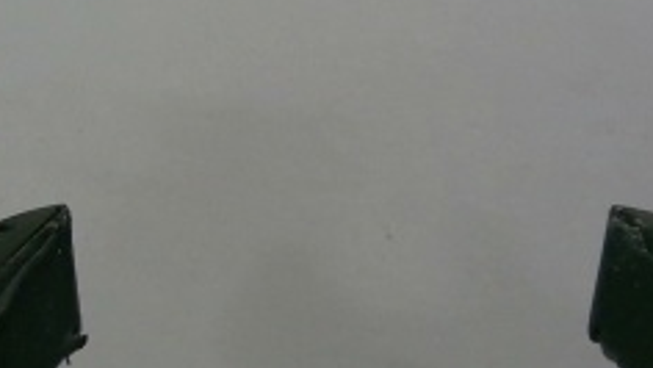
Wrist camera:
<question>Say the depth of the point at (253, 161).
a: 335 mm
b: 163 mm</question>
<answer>b</answer>
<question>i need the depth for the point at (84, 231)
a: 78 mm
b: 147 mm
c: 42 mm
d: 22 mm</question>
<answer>b</answer>
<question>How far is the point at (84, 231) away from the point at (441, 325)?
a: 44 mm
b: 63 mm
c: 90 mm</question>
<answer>c</answer>
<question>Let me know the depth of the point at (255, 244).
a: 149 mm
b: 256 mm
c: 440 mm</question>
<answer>a</answer>
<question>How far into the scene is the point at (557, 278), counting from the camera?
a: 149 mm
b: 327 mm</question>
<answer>a</answer>
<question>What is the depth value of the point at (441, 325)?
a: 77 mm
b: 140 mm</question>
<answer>b</answer>
